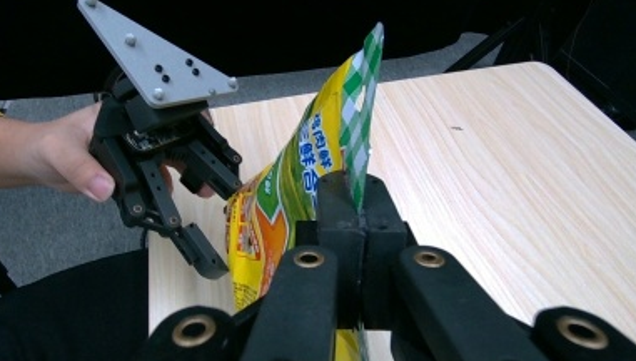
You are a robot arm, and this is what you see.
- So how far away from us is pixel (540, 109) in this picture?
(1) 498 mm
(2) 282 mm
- (1) 498 mm
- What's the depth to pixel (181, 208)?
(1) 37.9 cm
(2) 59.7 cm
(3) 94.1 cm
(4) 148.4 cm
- (1) 37.9 cm
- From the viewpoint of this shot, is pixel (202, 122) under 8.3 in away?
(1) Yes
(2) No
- (2) No
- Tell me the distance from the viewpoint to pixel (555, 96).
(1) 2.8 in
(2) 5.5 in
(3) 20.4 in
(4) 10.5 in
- (3) 20.4 in
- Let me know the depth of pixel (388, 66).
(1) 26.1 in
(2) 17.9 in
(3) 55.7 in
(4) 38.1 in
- (3) 55.7 in
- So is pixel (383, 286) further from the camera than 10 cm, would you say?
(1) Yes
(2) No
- (2) No
